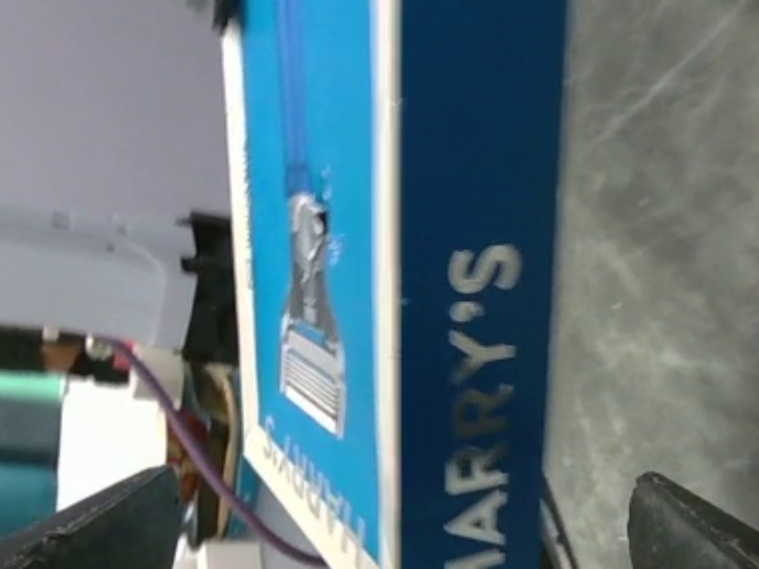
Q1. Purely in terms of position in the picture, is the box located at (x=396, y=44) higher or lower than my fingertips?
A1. Higher.

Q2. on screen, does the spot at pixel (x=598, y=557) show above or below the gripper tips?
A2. Below.

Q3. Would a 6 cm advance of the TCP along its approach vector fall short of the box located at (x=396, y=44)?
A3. No.

